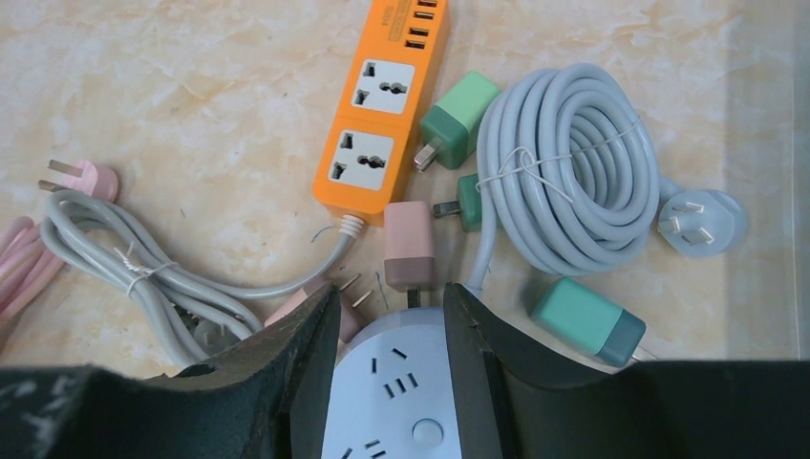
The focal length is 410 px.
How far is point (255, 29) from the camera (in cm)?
31.3
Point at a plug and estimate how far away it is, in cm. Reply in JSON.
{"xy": [451, 121], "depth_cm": 23.1}
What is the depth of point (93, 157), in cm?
30.7
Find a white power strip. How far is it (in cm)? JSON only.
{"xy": [392, 404], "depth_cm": 19.5}
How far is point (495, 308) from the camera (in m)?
0.245
